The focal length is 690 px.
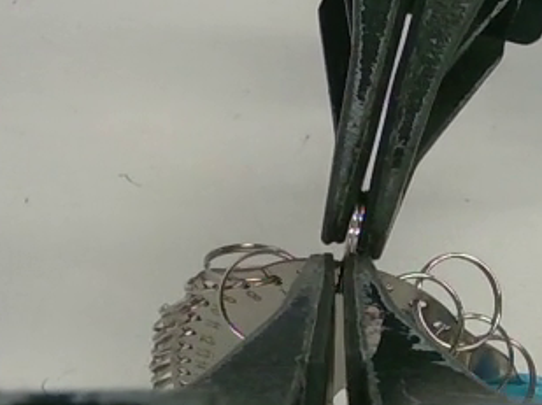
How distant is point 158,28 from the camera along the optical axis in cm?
52.9

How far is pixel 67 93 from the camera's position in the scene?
0.477 meters

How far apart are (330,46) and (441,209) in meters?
0.231

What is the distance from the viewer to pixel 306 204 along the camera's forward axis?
398mm

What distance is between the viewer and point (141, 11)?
546mm

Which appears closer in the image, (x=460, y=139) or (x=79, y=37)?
(x=460, y=139)

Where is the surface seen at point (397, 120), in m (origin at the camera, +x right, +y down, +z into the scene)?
(0.025, -0.016, 0.132)

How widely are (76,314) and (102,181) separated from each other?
94 mm

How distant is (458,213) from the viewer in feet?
1.268

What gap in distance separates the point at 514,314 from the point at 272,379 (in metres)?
0.286

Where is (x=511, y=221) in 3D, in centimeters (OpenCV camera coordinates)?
(13.8, 1.1, 38.0)

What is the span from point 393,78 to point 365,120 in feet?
0.033

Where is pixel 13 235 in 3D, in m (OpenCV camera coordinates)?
(-0.140, 0.018, 0.392)

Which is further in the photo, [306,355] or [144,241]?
[144,241]

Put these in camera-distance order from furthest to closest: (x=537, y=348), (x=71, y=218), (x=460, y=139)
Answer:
(x=460, y=139) > (x=71, y=218) > (x=537, y=348)

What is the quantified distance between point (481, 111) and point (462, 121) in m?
0.018

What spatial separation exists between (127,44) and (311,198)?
0.681 ft

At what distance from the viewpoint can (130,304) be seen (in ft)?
1.170

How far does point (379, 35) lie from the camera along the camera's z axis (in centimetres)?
12.9

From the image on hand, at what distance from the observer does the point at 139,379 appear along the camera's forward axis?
0.327 m

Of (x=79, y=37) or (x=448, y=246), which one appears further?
(x=79, y=37)

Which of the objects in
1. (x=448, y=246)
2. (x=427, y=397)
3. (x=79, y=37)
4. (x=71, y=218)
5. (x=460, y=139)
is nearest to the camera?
(x=427, y=397)

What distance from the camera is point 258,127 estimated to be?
0.445 m
